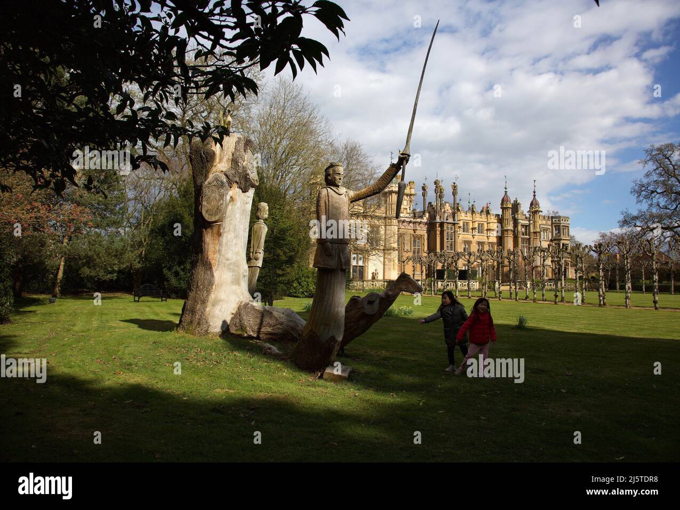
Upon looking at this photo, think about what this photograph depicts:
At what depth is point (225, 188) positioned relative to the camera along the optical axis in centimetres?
1083

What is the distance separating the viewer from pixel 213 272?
10.7 m

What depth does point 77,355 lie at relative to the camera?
902 cm

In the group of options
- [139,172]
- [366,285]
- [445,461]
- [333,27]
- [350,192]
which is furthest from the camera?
[366,285]

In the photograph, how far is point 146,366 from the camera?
322 inches

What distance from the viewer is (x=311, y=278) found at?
1319 inches

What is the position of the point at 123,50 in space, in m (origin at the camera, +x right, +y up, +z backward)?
(-2.09, 1.97, -4.25)

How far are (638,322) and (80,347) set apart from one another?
20812 millimetres

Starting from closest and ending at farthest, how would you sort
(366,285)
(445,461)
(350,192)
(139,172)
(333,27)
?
(333,27)
(445,461)
(350,192)
(139,172)
(366,285)

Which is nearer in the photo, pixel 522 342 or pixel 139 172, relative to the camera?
pixel 522 342

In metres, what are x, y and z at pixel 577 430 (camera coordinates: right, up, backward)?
(2.98, -2.20, -5.54)

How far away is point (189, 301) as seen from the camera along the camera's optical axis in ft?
35.8

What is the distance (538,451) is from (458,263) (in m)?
64.1

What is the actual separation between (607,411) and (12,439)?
7.55 metres

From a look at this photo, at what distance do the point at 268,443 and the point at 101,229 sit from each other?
89.4ft

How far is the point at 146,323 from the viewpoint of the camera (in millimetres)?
14403

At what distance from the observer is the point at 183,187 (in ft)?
84.2

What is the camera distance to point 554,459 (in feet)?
15.3

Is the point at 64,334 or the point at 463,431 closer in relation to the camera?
the point at 463,431

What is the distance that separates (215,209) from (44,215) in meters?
8.48

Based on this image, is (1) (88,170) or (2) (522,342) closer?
(2) (522,342)

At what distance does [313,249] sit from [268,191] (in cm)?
1304

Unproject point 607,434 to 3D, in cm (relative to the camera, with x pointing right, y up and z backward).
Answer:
(329, -221, -544)
